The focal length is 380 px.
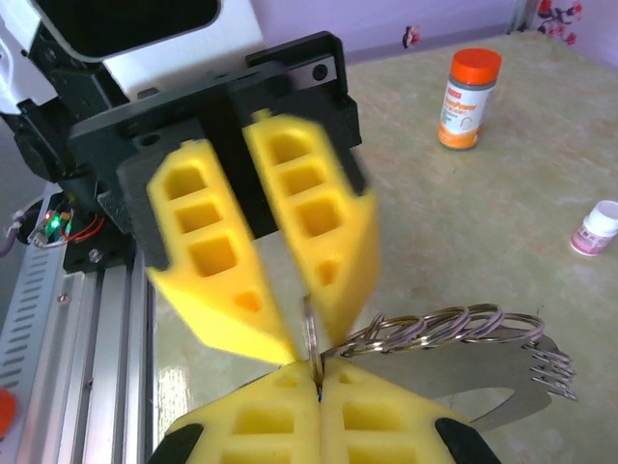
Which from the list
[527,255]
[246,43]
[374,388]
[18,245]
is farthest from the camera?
[18,245]

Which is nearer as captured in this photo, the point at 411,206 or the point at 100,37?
the point at 100,37

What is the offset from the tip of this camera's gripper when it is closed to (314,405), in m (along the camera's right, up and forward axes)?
(-0.001, 0.005, -0.024)

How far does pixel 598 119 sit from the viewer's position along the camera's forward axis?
1.654ft

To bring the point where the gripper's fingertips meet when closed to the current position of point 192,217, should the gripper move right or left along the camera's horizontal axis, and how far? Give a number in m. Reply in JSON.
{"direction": "left", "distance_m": 0.034}

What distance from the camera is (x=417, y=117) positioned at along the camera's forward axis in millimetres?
533

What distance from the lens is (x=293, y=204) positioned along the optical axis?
98 mm

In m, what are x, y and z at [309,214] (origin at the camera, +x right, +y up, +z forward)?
(-0.001, 0.005, 0.101)

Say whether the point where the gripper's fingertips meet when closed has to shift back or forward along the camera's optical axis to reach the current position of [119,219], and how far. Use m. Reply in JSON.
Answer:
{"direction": "forward", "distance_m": 0.045}

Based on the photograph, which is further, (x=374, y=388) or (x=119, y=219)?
(x=119, y=219)

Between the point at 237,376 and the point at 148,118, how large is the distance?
24.5 cm

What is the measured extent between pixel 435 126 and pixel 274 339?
1.632 feet

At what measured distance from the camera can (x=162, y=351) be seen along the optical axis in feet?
1.07

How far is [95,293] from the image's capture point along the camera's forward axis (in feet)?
1.22

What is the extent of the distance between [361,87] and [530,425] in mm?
502

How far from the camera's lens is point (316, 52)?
0.449 ft

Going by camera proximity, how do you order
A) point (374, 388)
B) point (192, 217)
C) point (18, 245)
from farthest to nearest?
point (18, 245) → point (192, 217) → point (374, 388)

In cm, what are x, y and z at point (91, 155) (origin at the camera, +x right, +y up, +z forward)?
(-7.0, 2.5, 11.9)

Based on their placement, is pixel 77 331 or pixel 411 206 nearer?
pixel 77 331

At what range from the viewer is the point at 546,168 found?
0.45 m

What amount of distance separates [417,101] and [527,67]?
0.706 ft

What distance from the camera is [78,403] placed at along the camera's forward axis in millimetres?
303

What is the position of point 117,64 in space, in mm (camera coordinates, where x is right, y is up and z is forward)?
(-63, 54, 120)

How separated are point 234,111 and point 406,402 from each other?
0.10 meters

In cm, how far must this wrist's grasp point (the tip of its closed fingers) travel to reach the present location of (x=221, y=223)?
4.6

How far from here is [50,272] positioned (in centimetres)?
39.0
